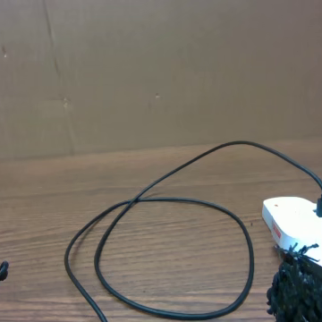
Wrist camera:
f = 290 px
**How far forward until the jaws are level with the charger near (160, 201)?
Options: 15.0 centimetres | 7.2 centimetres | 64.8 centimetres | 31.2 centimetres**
31.2 centimetres

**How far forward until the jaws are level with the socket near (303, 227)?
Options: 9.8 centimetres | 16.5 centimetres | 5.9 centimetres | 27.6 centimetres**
16.5 centimetres

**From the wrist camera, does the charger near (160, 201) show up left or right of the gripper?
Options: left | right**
right

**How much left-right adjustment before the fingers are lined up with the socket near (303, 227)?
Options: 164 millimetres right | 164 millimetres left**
164 millimetres right

